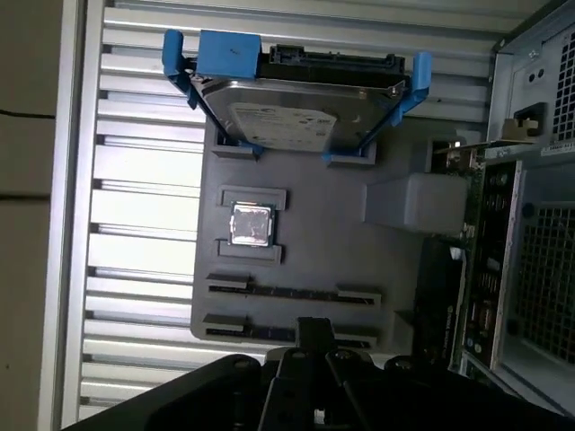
How wide is the square silver processor at (252, 219), so I know how far to open the claw? Measure in millimetres.
Around 35mm
distance camera the square silver processor at (252, 219)
Measure in millimetres.
Around 295mm
